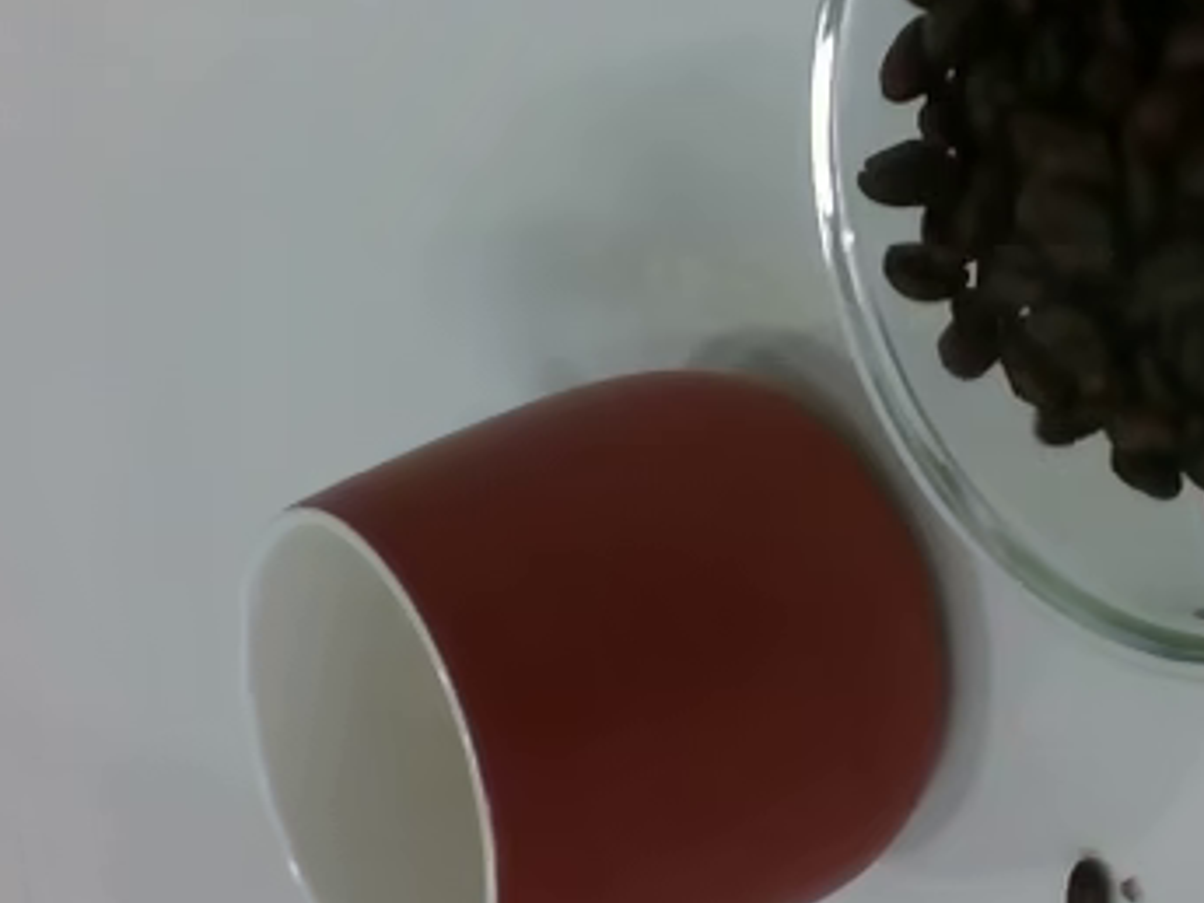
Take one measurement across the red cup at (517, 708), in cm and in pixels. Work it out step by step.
Real size ≈ 11.3 cm
Endpoints: (270, 791), (925, 573)
Size in pixels = √((925 - 270)² + (791 - 573)²) = 690 px
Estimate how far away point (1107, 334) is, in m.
0.21
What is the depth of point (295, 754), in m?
0.35
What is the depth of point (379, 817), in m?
0.35
